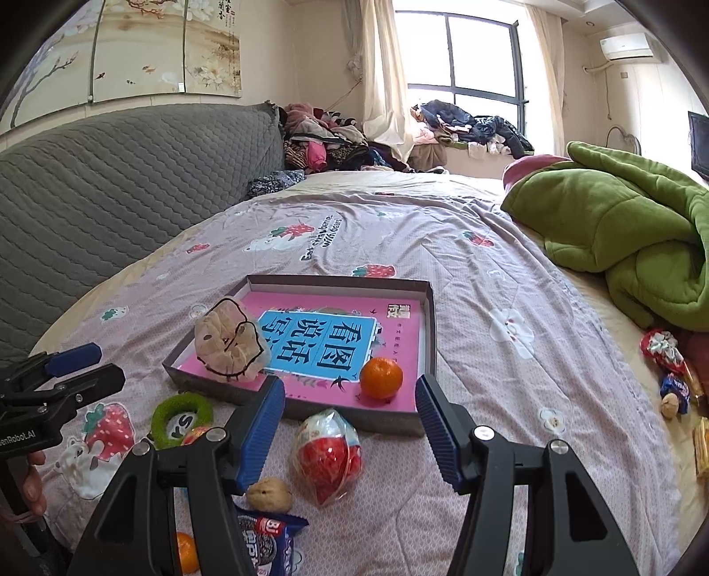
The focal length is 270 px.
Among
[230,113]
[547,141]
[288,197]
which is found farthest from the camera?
[547,141]

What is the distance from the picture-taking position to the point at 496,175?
226.5 centimetres

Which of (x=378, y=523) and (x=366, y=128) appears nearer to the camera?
(x=378, y=523)

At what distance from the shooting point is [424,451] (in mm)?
204

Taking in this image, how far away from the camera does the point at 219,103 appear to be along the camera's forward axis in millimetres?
1173

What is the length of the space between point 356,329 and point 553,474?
0.989 feet

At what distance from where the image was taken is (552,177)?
494mm

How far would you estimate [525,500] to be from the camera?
0.468ft

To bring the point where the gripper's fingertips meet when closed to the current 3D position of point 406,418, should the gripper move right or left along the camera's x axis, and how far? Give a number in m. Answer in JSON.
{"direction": "right", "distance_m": 0.043}

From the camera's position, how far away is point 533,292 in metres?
0.383

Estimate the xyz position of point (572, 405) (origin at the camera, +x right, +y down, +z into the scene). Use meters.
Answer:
(0.233, 0.100, 0.204)

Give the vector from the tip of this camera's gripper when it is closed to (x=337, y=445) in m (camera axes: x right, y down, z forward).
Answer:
(-0.011, 0.055, 0.040)

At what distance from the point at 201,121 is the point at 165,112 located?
22.7 centimetres

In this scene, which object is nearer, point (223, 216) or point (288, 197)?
point (223, 216)

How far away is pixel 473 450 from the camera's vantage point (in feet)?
0.228

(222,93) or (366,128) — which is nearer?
(222,93)

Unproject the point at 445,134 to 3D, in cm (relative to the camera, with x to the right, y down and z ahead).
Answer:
(94.7, -178.0, 221.9)

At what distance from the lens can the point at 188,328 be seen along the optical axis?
0.364 m

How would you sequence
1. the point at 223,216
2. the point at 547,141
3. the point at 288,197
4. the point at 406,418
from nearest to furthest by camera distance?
the point at 406,418, the point at 223,216, the point at 288,197, the point at 547,141

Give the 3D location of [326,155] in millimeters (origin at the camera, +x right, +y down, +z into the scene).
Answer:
(-181, -1095, 1703)

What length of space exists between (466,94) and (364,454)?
368.2cm

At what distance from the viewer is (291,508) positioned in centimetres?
16.3

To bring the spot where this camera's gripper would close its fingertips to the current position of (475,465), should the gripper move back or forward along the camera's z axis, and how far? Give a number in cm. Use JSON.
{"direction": "back", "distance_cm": 6.4}

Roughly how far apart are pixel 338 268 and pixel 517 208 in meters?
0.551

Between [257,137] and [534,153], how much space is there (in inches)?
105.79

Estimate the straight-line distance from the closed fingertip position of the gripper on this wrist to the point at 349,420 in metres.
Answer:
0.110

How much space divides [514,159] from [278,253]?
2778 millimetres
